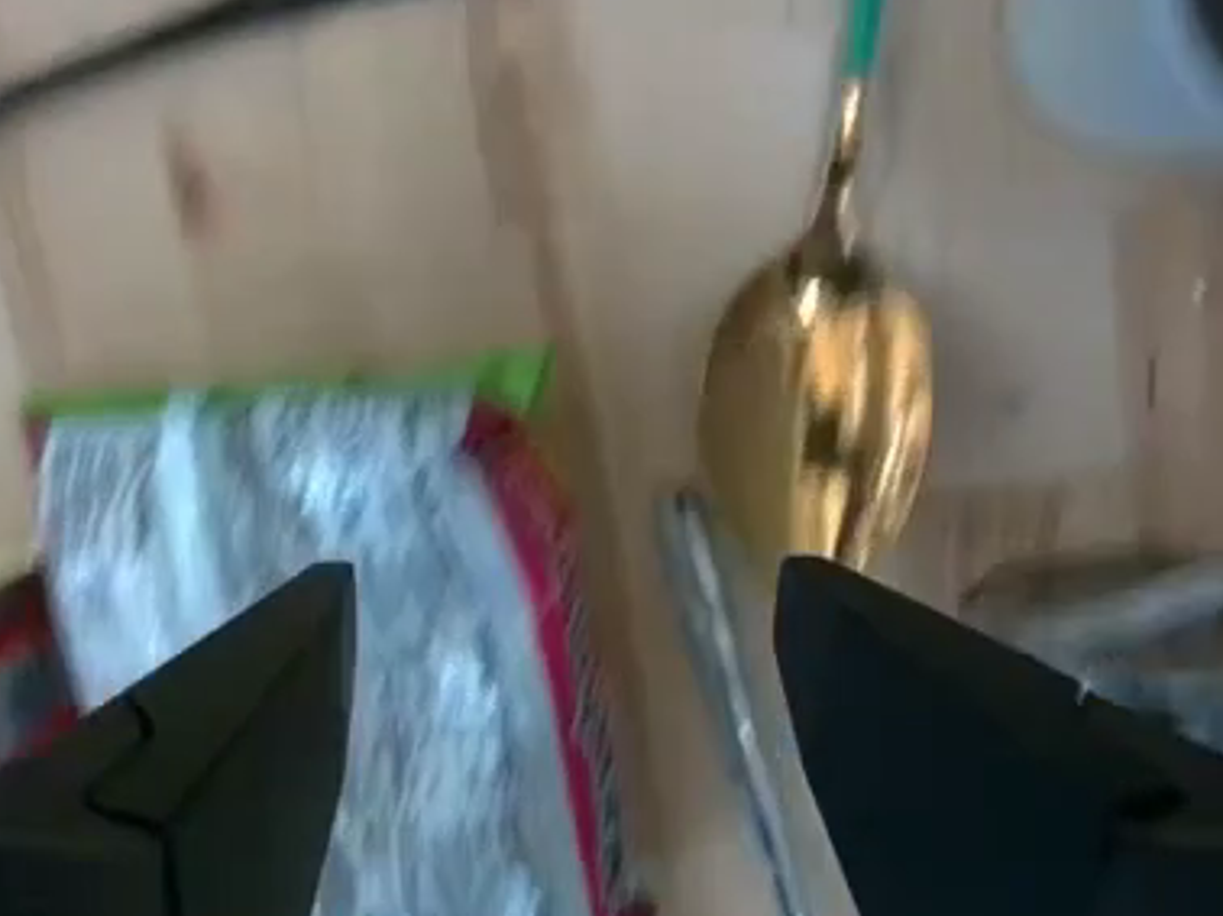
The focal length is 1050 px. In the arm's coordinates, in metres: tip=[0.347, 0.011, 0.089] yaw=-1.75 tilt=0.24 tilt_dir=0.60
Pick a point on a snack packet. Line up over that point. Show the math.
Snack packet: at (425, 648)
Spot straight below the gripper: (616, 423)
Gap right in the picture ~ -0.031 m
Gap up in the picture ~ -0.036 m
Picture right, in the arm's axes = (cos(yaw), sin(yaw)) = (cos(-1.75), sin(-1.75)) = (-0.178, -0.984)
Picture up, in the arm's axes = (-sin(yaw), cos(yaw)) = (0.984, -0.178)
Move = gap right * picture right + gap up * picture up = -0.031 * (-0.178, -0.984) + (-0.036) * (0.984, -0.178) = (-0.030, 0.037) m
Goal = tip + move = (0.347, 0.011) + (-0.030, 0.037) = (0.317, 0.048) m
Distance to move = sqrt((-0.030)**2 + 0.037**2) = 0.048 m
Already lined up (within 0.02 m)? 0.048 >= 0.02, so no
